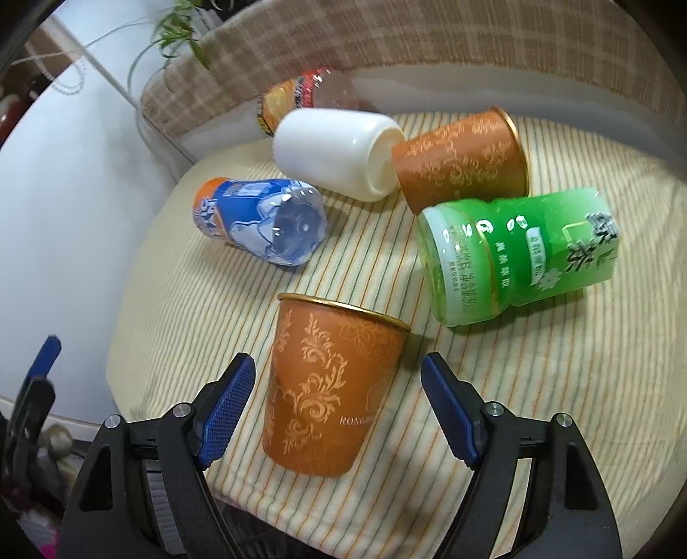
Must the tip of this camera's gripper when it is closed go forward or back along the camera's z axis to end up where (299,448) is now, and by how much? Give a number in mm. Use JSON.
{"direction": "back", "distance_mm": 25}

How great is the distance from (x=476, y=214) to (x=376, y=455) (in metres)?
0.144

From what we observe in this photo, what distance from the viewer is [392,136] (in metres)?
0.165

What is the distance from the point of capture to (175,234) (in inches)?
13.16

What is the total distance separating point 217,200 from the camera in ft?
0.661

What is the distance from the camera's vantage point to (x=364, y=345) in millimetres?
110

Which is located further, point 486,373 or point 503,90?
point 503,90

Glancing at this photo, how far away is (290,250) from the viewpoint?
0.610 feet

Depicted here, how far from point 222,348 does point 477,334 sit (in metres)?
0.199

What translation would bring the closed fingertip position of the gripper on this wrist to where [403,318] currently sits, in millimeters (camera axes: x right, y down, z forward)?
(41, -16, 37)

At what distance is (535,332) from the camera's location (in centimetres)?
12.8

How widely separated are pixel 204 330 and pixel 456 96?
1.206 feet

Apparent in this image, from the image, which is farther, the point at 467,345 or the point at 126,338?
the point at 126,338

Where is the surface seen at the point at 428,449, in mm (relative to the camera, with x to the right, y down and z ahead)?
(53, 95, 127)

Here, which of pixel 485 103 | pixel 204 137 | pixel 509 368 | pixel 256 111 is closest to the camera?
pixel 509 368

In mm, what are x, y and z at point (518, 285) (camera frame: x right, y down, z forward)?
(82, 0, 101)

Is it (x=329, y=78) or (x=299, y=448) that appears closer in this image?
(x=299, y=448)

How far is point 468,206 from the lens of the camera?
11.1 cm

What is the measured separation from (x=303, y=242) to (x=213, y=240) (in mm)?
150

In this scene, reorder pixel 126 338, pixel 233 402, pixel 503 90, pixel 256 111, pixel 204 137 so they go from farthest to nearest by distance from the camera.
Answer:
pixel 204 137 → pixel 256 111 → pixel 126 338 → pixel 503 90 → pixel 233 402

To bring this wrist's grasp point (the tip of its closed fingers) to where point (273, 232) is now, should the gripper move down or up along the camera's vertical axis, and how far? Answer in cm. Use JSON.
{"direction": "up", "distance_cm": 7.1}

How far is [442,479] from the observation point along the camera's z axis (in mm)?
115

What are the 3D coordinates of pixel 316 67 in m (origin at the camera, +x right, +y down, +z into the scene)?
(-0.026, -0.260, 0.234)

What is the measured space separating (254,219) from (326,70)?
0.191 metres

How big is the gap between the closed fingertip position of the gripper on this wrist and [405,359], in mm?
49

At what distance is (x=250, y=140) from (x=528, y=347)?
18.52 inches

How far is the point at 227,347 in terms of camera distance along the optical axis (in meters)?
0.209
